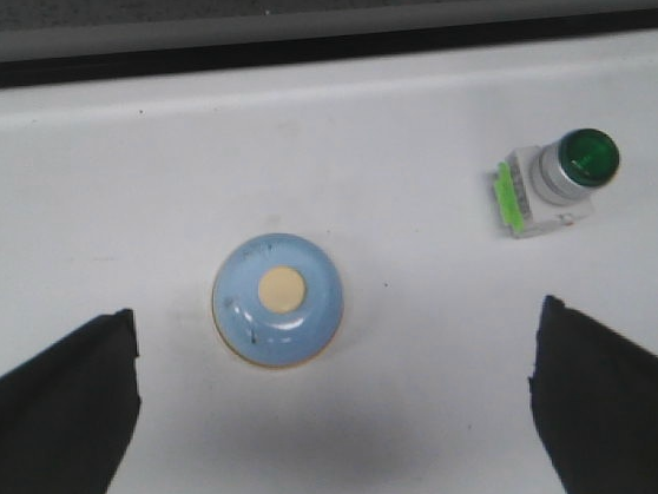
Input: Depth estimate for point (x=68, y=421), please.
Output: 8.3 cm
Input: Depth estimate for point (x=63, y=440), please.
Output: 8.1 cm
Input: Depth estimate for point (x=360, y=100), please.
Output: 31.9 cm
Input: Depth estimate for point (x=386, y=158), please.
Output: 31.3 cm
